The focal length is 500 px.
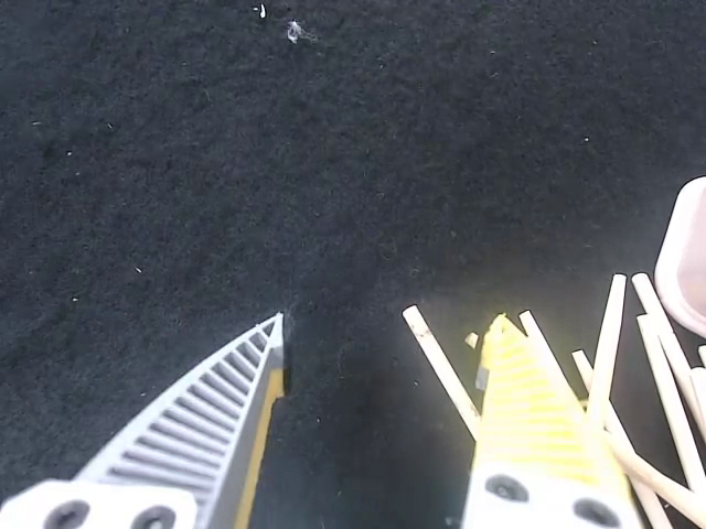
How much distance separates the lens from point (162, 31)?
214 millimetres

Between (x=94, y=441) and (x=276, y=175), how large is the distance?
0.110 meters

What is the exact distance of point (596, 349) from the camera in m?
0.182

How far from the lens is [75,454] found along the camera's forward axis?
153mm

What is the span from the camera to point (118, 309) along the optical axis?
0.171 m

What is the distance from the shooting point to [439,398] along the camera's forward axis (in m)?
0.171

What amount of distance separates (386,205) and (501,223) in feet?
0.151

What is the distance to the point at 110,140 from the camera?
194 millimetres

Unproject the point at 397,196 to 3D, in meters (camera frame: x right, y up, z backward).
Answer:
(0.022, 0.024, -0.198)

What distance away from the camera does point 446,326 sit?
180 mm

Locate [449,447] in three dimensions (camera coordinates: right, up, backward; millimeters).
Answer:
(36, -62, -165)

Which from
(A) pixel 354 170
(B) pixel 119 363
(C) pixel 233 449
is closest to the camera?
(C) pixel 233 449

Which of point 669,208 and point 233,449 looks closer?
point 233,449

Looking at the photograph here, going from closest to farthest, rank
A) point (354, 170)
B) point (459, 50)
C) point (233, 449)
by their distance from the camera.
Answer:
1. point (233, 449)
2. point (354, 170)
3. point (459, 50)

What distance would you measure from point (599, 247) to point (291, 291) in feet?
0.401

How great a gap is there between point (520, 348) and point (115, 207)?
0.146 m

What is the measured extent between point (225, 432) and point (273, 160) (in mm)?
127

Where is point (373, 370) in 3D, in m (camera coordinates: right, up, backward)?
(0.011, -0.039, -0.172)

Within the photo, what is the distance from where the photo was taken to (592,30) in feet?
0.798

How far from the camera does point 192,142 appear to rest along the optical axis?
0.646 feet

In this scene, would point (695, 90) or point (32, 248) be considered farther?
point (695, 90)

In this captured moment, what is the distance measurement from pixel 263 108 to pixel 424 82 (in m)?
0.071

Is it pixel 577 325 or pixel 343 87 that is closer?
pixel 577 325
